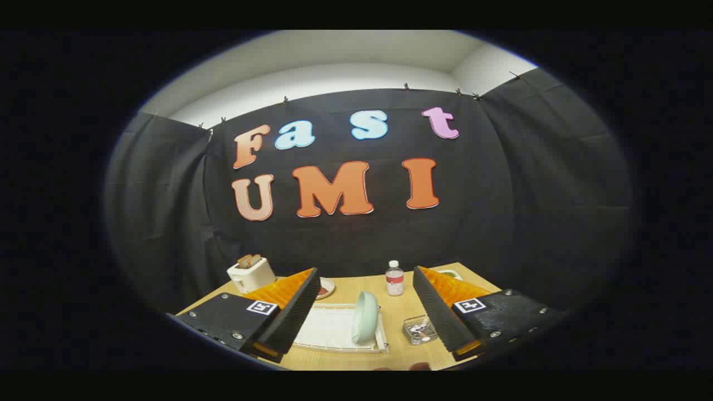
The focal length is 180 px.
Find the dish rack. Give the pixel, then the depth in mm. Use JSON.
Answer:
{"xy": [334, 331], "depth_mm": 407}

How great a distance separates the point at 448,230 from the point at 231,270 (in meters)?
1.004

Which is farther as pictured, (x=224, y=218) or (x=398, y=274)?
(x=224, y=218)

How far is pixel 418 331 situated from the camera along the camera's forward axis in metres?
0.336

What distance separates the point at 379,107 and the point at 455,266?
99.5cm

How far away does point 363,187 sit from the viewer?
0.833 metres

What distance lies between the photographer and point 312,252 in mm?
866

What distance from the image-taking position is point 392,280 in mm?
563

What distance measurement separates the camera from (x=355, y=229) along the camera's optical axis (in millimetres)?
847

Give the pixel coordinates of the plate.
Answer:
(365, 316)

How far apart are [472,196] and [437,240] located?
31.2cm

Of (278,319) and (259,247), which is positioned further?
(259,247)

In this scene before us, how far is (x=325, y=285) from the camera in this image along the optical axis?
704 mm

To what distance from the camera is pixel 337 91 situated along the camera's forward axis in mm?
834

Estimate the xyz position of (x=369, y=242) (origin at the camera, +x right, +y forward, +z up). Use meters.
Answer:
(0.038, 0.844, -0.187)

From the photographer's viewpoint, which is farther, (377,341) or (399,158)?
(399,158)

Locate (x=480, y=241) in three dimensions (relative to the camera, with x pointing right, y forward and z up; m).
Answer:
(0.632, 0.796, -0.206)

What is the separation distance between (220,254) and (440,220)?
4.378 feet

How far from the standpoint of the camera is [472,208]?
79.9 centimetres
